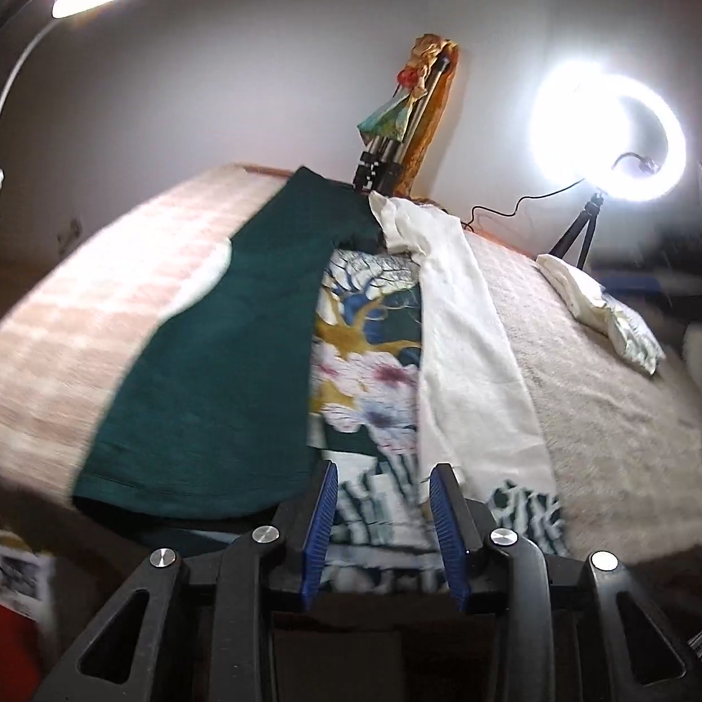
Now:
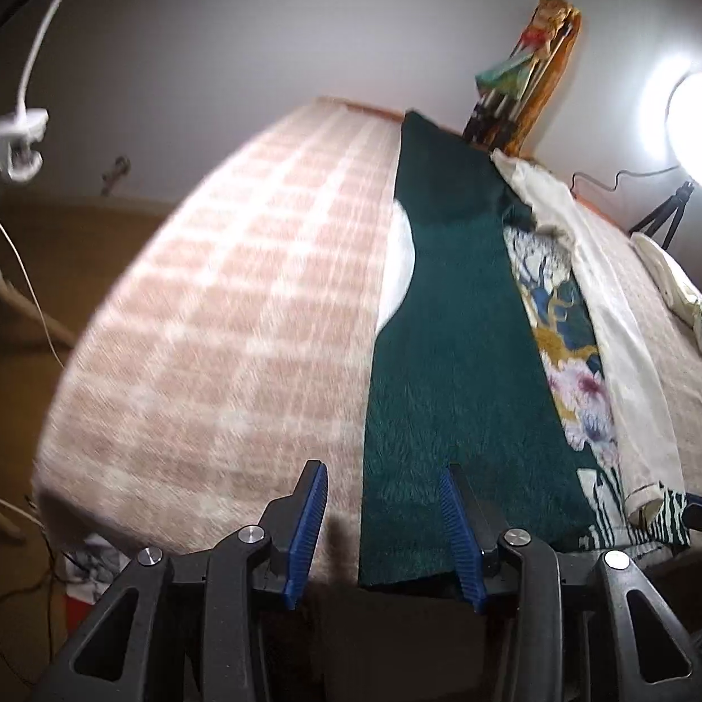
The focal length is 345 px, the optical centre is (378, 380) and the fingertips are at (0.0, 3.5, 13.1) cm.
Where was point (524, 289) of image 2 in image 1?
[335, 296]
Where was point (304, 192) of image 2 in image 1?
[162, 239]
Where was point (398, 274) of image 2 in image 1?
[194, 290]
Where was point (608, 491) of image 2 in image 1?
[391, 481]
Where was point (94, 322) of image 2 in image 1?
out of view
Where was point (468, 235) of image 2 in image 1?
[287, 256]
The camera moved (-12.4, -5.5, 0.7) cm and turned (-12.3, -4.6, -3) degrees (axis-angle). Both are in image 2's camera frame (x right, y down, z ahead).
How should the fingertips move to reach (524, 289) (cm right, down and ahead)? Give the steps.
In image 1: (335, 296)
Lens distortion: too large to triangulate
Estimated depth ≈ 24.6 cm
Right of the camera ≈ 11.4 cm
Down from the camera ≈ -7.1 cm
Offset = (right, down, depth) - fingertips = (11.4, -7.1, 24.6) - (0.0, 3.5, 13.1) = (11.4, -10.6, 11.5) cm
Would closing now pinch that exact spot? no
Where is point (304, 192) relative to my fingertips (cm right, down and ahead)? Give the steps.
In image 1: (162, 239)
Lens distortion: too large to triangulate
Estimated depth ≈ 24.0 cm
Right of the camera ≈ -5.9 cm
Down from the camera ≈ -14.8 cm
Offset = (right, down, depth) - fingertips = (-5.9, -14.8, 24.0) - (0.0, 3.5, 13.1) = (-5.9, -18.3, 10.9) cm
Would closing now pinch that exact spot? no
